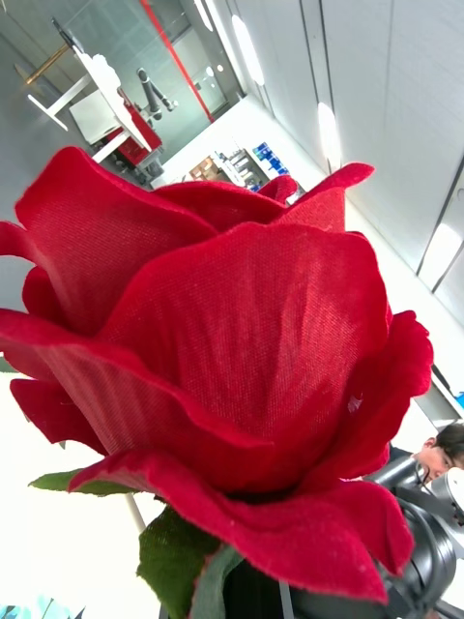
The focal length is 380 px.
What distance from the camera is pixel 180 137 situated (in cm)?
621.2

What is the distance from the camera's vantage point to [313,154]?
5718 millimetres

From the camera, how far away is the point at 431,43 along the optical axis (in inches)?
106.22

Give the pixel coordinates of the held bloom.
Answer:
(222, 357)

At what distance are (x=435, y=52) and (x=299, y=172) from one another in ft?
10.247

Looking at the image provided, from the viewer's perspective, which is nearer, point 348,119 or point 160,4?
point 348,119

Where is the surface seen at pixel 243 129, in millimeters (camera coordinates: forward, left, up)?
(6212, -216, 2977)

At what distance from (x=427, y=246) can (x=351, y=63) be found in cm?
221.1

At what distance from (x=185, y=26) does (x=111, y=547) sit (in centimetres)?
661.9

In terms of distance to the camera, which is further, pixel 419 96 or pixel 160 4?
pixel 160 4

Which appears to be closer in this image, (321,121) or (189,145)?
(321,121)

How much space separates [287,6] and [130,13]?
88.43 inches

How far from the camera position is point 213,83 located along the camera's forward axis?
19.993 feet

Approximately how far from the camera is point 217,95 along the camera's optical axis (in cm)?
623.5

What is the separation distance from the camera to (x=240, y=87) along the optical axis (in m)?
6.356

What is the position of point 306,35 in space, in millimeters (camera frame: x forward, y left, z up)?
(3978, -816, 2917)

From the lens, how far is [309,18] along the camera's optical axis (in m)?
3.758

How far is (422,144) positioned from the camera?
135.57 inches
